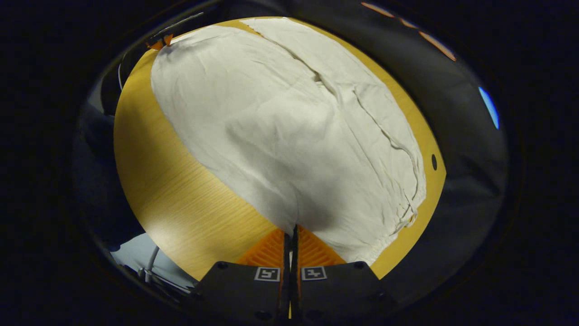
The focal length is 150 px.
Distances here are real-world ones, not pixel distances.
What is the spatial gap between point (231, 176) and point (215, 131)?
58mm

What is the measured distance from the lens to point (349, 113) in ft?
0.578

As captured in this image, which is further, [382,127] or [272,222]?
[382,127]

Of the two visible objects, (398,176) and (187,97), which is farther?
(398,176)

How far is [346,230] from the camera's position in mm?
147

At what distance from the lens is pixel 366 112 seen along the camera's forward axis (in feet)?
0.615

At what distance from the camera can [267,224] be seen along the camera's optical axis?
0.138 metres

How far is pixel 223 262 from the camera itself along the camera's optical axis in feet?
0.202

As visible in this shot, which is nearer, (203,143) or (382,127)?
(203,143)

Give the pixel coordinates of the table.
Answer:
(181, 194)

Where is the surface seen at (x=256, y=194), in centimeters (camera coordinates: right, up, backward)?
(-3.3, -3.0, -13.7)

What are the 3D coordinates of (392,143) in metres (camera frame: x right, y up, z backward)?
(0.167, 0.043, -0.190)

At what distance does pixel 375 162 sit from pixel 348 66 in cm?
22.6

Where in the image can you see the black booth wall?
(461, 136)

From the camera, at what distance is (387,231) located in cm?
15.8

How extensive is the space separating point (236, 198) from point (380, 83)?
0.358 meters

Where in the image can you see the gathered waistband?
[398,217]

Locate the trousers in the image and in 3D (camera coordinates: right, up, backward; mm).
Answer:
(271, 122), at (-20, 53, -146)

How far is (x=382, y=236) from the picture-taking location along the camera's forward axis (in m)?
0.155

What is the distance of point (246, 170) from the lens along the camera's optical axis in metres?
0.136

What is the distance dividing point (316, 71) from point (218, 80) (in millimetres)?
144
